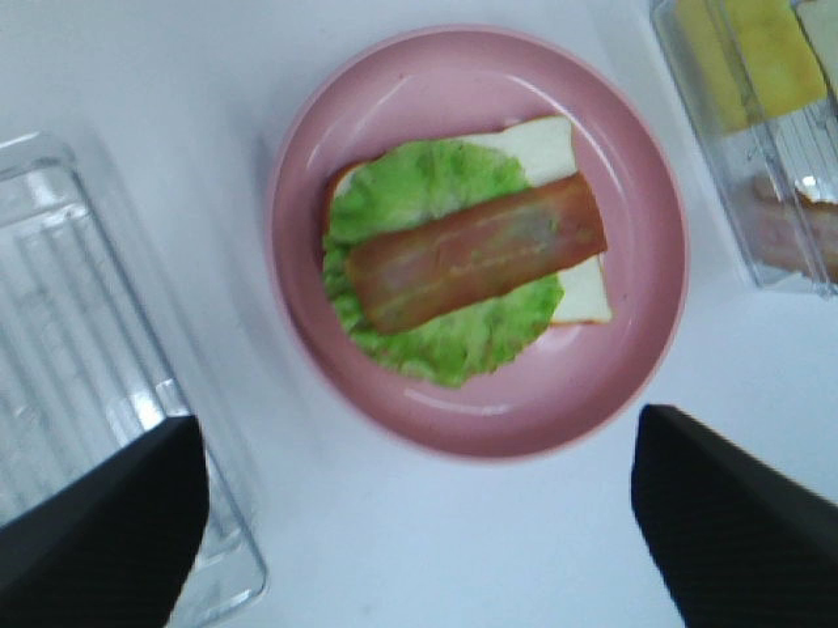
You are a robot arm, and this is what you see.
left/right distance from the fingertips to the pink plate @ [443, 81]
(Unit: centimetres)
From here, 1.7 centimetres right.
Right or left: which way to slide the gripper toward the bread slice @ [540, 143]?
Right.
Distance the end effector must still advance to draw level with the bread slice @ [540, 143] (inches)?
I'd say 8.6 inches.
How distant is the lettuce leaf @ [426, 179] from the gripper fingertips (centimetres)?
I'd put it at 19.3 centimetres.
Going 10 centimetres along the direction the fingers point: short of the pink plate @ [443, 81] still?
yes
